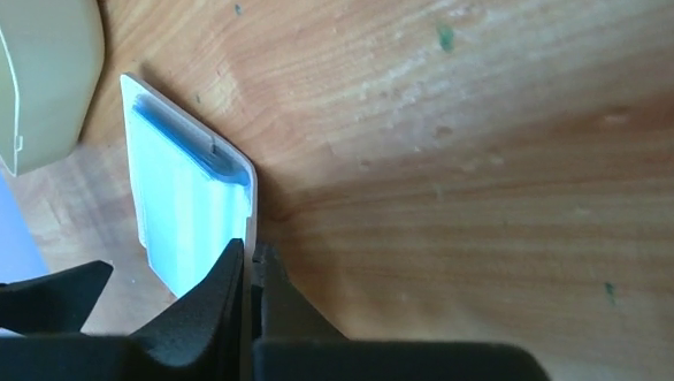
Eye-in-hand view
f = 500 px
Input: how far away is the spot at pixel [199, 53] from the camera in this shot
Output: 161 mm.
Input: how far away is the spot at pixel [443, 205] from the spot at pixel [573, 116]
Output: 35 mm.
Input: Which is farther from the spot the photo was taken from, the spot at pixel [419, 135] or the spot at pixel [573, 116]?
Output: The spot at pixel [419, 135].
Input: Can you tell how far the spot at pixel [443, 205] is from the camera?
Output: 114 mm.
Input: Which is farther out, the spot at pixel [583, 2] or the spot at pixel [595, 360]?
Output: The spot at pixel [595, 360].
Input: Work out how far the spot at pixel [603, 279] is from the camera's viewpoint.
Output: 95 mm.
